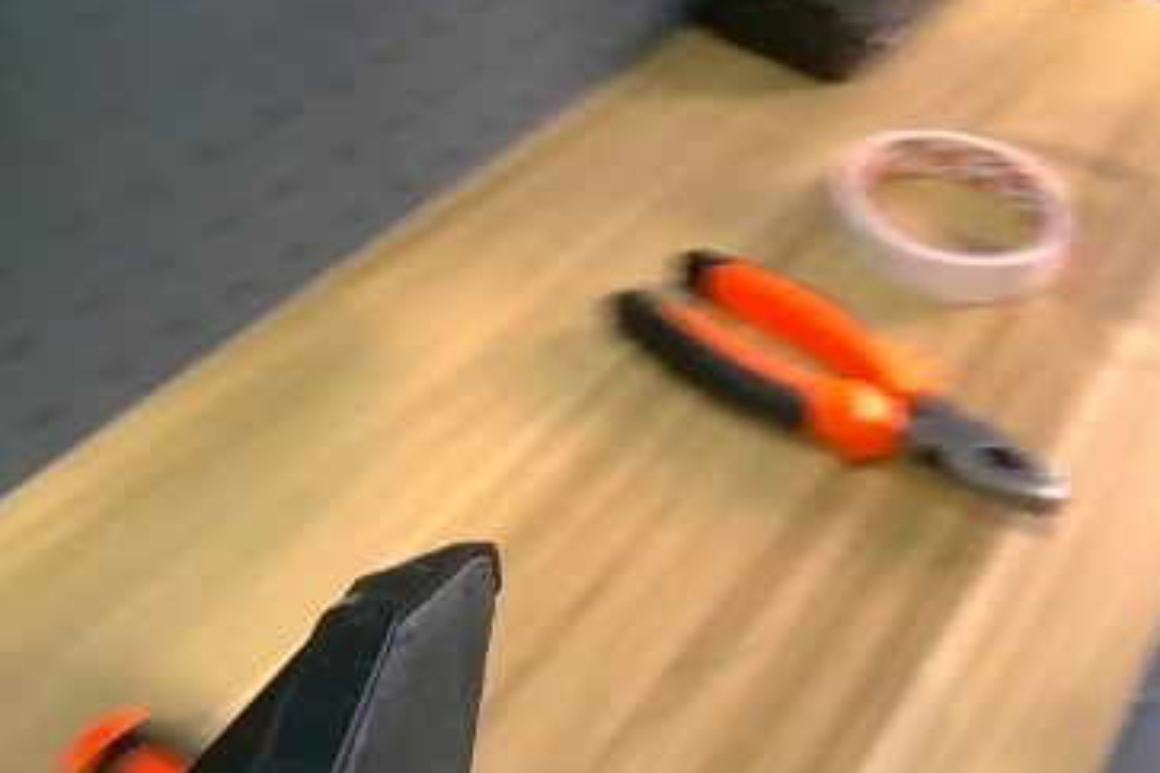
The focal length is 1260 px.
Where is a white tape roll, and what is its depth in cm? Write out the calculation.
Pixel: (1001, 170)
Edge pixels: (842, 217), (1072, 217)
Span in pixels = 1072 − 842 = 230 px
Physical span ≈ 9.0 cm
Depth = focal length × physical span ÷ span in pixels = 1260 × 9.0 ÷ 230 = 49.3 cm
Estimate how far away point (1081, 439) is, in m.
0.412
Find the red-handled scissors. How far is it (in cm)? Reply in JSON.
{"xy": [873, 410], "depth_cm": 38.1}
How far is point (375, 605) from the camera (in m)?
0.105
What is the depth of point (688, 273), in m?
0.430
